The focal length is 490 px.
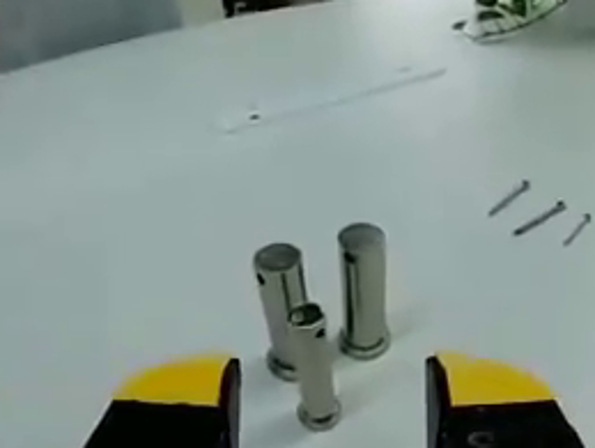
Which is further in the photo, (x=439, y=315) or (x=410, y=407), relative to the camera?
(x=439, y=315)

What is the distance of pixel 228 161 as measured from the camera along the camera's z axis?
41.1cm

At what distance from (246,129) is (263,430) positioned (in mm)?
324

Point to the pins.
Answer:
[315,311]

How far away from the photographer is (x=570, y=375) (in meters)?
0.194

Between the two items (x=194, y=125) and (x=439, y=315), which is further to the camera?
(x=194, y=125)

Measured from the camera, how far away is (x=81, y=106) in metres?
0.578

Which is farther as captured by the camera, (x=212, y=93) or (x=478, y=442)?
(x=212, y=93)

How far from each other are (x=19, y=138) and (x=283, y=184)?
0.353 meters

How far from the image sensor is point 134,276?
28.9 cm

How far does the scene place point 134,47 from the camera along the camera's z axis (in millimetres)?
871

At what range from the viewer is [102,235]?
0.328 metres

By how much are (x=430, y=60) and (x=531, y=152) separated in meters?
0.291

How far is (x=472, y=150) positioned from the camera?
1.268 feet

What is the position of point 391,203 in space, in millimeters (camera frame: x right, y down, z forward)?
(65, -14, 333)

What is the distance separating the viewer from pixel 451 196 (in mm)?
332

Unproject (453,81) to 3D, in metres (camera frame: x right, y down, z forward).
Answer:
(0.184, -0.164, 0.533)

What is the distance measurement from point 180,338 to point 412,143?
26.4 cm
